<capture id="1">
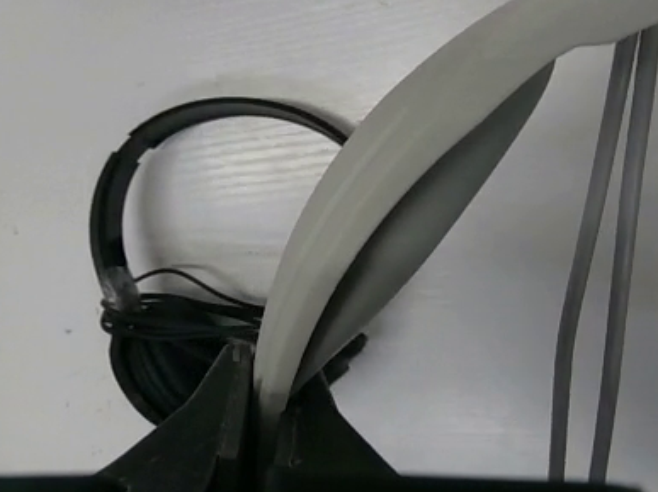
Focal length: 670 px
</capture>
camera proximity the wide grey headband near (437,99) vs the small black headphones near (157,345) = wide grey headband
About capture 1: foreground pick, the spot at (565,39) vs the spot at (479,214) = spot at (565,39)
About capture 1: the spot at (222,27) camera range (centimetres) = 34.8
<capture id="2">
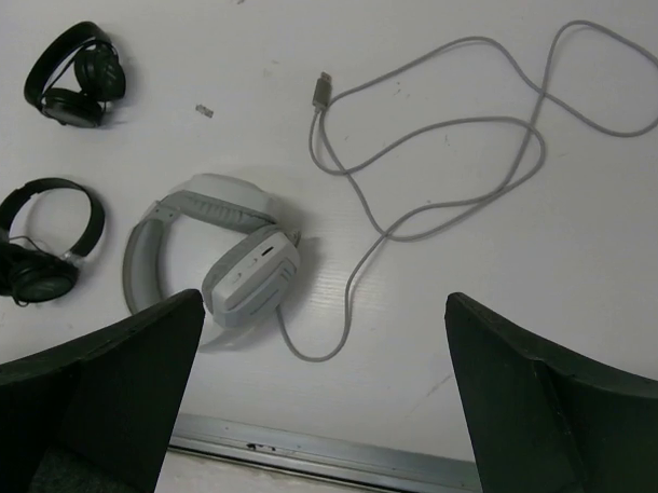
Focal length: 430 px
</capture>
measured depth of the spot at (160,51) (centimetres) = 61.2
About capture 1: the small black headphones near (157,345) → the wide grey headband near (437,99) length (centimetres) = 24.8
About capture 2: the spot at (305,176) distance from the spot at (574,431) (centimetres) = 46.8
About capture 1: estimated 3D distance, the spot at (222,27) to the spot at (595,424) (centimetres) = 27.2
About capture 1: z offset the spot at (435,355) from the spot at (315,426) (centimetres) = 24.4
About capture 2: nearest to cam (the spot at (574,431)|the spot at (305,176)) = spot at (574,431)
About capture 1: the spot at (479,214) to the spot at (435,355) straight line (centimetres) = 7.5
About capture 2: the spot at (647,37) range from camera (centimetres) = 44.0
